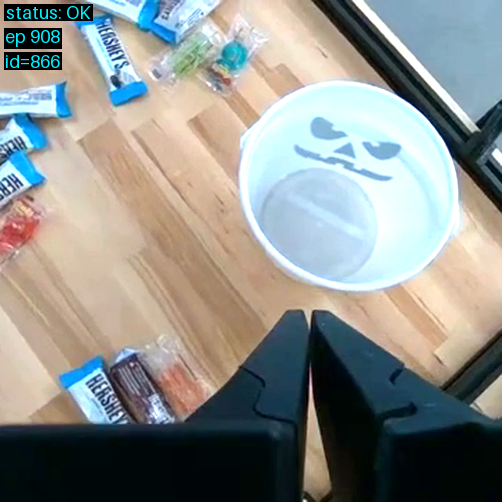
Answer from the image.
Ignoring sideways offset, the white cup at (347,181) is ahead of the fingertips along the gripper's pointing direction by 32.2 cm.
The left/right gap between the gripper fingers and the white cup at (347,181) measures 5.9 cm right.
